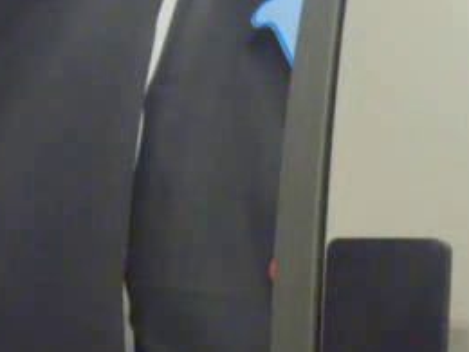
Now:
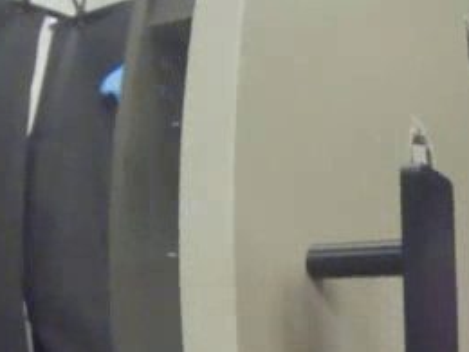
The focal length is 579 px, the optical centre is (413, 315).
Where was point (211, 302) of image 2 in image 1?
moved
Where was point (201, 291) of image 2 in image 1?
moved
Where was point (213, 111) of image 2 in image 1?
moved
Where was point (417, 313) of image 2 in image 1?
moved
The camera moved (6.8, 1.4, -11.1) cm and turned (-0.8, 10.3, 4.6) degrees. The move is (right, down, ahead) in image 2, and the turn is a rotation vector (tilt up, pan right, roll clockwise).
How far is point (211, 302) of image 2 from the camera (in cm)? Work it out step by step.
Same point in image 1: it moved, so can't triangulate
Estimated depth ≈ 10.6 cm
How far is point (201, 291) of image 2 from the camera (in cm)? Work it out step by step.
Same point in image 1: it moved, so can't triangulate
Estimated depth ≈ 10.6 cm
